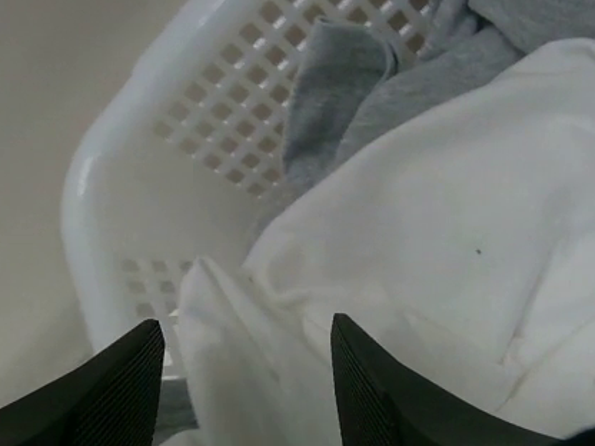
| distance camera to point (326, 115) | 0.23m |
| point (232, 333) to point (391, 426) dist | 0.09m |
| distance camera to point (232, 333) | 0.16m |
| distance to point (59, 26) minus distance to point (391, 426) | 0.11m |
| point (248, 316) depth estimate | 0.16m |
